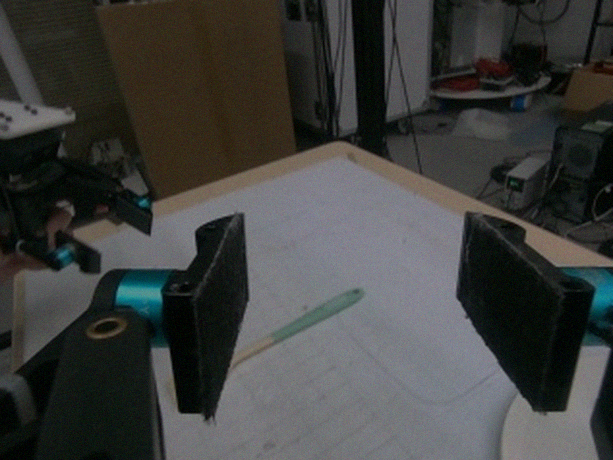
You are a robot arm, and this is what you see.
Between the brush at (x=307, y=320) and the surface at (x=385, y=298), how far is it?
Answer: 0.08 metres
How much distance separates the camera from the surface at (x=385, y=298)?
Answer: 0.42 metres
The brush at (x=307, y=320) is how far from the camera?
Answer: 0.41 metres
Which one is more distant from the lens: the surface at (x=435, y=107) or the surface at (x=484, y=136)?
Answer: The surface at (x=435, y=107)
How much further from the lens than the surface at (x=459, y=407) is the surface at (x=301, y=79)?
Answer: 2.03 metres
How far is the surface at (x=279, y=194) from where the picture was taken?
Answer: 0.65 metres
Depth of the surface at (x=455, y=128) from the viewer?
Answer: 2.50 metres
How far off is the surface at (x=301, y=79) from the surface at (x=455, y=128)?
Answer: 0.96 metres
